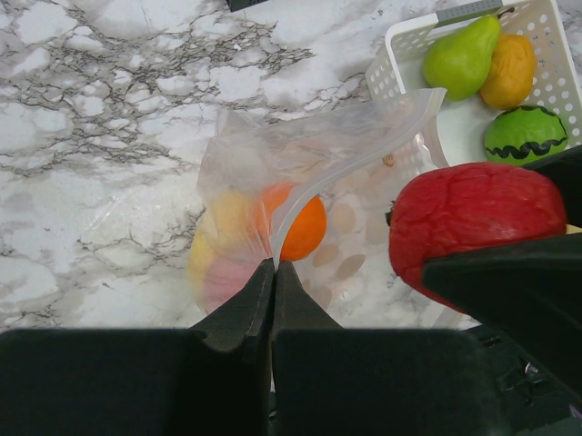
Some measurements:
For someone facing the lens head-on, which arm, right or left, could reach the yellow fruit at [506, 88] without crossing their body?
left
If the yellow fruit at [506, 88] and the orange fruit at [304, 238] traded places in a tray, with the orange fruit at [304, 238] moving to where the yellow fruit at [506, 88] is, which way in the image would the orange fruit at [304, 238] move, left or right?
right
